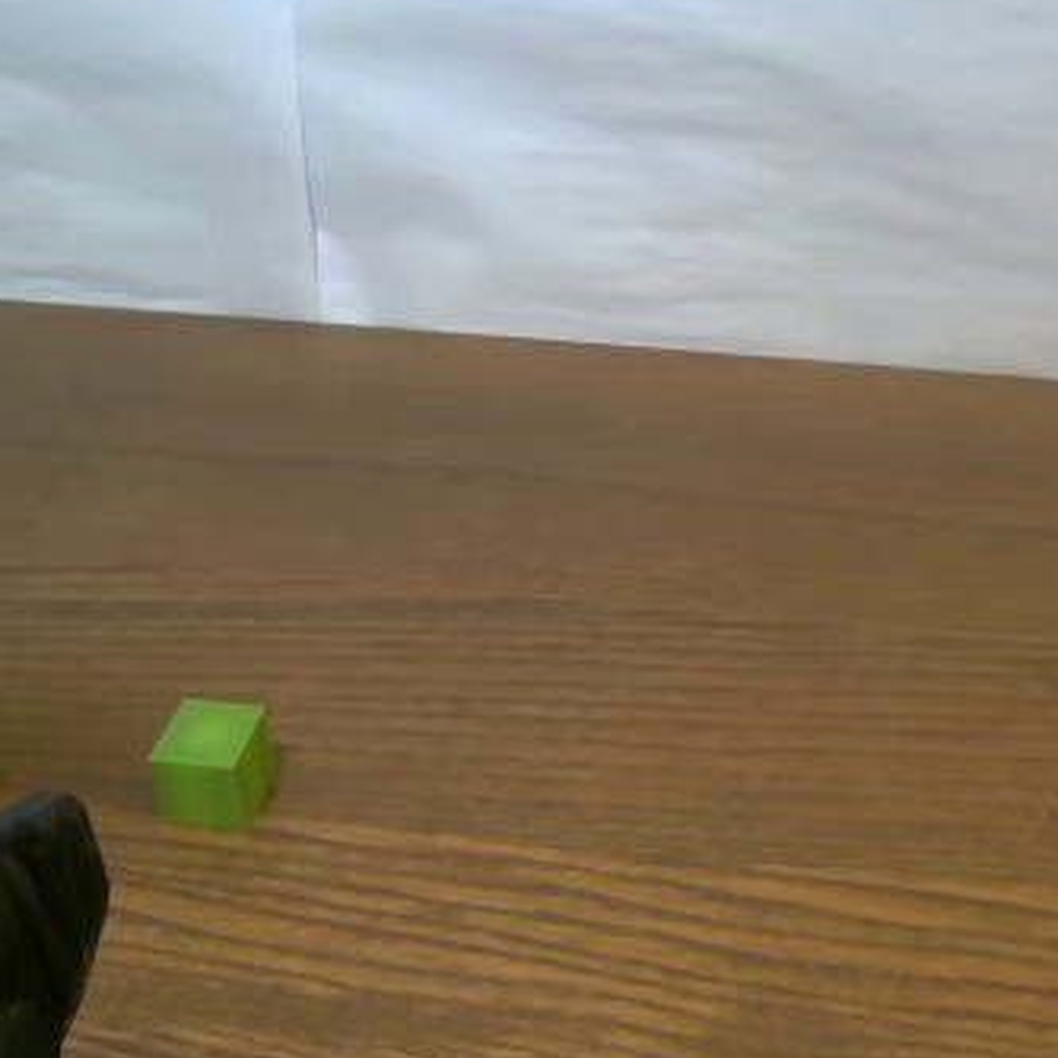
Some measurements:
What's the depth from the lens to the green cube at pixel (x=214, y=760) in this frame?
30.1 cm
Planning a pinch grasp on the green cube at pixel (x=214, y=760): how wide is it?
3.7 cm
